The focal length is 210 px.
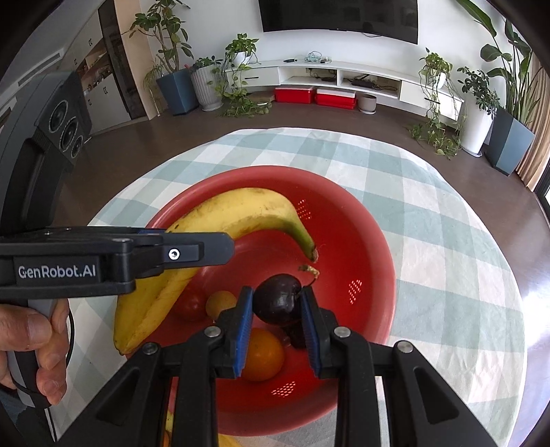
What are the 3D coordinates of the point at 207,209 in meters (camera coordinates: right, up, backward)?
(-0.040, 0.009, -0.121)

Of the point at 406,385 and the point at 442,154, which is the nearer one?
the point at 406,385

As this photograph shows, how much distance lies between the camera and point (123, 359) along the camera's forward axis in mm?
130

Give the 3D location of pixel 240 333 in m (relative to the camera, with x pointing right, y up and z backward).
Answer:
(-0.013, -0.039, -0.068)

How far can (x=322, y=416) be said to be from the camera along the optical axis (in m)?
0.066

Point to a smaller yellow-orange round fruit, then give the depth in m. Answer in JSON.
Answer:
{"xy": [220, 303], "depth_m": 0.143}

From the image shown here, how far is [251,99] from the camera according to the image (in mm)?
1799

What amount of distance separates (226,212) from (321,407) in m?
0.118

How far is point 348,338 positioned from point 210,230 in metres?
0.090

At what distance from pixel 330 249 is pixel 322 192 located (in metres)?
0.046

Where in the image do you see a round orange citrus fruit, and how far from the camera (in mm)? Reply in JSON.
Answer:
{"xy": [261, 355], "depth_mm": 106}

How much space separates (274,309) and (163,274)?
0.210 ft

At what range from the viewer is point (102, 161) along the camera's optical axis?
1807 mm

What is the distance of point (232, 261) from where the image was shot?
19.0 cm

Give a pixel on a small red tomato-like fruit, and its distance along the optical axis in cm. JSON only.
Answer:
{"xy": [190, 306], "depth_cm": 14.4}

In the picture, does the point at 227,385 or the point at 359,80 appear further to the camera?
the point at 359,80

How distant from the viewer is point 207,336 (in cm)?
6.6

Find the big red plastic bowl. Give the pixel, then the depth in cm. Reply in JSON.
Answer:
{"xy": [375, 275], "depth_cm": 11.5}

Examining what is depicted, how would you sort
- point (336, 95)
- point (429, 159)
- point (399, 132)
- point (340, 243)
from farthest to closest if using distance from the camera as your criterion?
point (336, 95), point (399, 132), point (429, 159), point (340, 243)

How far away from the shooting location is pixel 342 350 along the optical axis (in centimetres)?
6.2

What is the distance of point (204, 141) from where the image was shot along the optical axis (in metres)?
1.465
